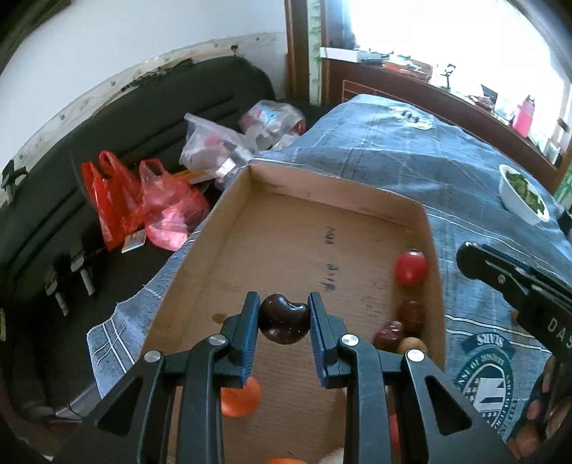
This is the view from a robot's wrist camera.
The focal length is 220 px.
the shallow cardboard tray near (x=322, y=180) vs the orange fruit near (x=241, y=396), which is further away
the shallow cardboard tray
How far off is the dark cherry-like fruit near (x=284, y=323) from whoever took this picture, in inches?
4.1in
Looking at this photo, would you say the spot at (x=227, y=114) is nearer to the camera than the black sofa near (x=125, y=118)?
no
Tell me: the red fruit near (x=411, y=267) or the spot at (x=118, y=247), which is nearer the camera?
the red fruit near (x=411, y=267)
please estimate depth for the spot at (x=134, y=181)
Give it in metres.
0.674m
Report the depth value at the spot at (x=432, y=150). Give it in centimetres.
35.0cm
